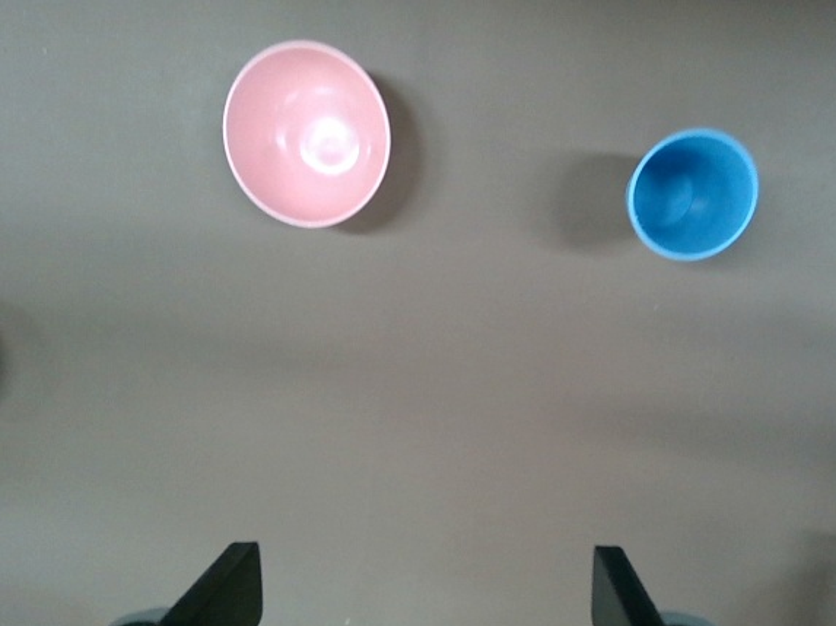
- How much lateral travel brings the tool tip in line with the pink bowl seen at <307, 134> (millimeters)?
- Left 127mm.
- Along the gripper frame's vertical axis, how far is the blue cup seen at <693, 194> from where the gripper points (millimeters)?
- Up 155mm.
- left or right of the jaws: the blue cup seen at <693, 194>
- Right.
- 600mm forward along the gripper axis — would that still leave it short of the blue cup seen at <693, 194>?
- No.
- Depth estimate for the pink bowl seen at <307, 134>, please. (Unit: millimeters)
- 487mm.
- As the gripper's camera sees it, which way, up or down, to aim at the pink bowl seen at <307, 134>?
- Up.
